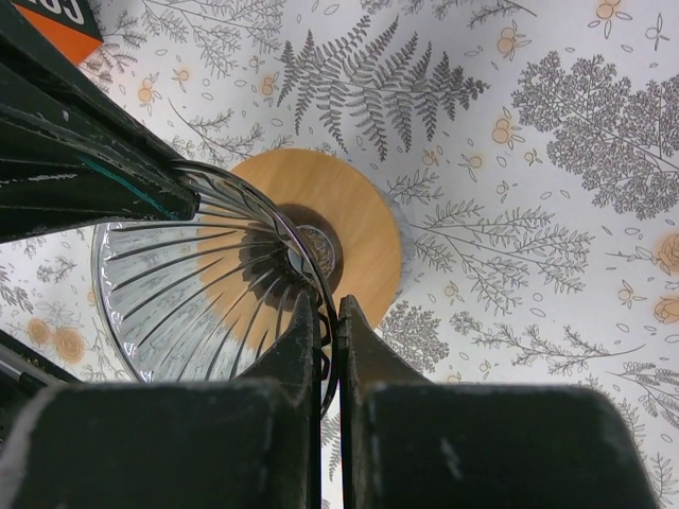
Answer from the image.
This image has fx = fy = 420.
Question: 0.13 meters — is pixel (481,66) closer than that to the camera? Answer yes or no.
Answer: No

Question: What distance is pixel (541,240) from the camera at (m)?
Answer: 0.294 meters

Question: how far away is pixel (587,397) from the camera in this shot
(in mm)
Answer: 34 millimeters

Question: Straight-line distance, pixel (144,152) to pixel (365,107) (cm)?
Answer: 21.2 centimeters

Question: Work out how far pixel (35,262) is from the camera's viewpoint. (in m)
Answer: 0.423 meters

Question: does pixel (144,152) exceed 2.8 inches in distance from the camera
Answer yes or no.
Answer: Yes

